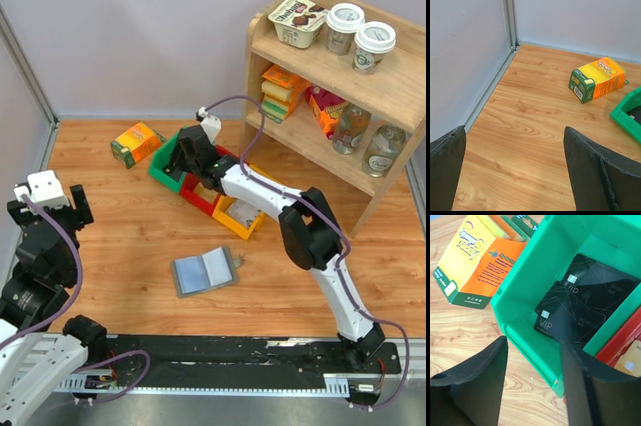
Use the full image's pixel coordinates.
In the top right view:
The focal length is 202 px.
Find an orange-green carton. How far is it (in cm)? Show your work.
Location: (597, 79)
Edge pixels: (571, 90), (621, 68)
Size in pixels = sqrt((621 - 571)^2 + (90 - 68)^2) = 55 px
Physical size ≈ 14.0 cm
Depth = focal length * physical size / size in pixels = 202 * 14.0 / 55 = 51.4 cm
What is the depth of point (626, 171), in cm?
7.1
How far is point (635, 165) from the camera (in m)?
0.082
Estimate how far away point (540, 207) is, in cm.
40.1
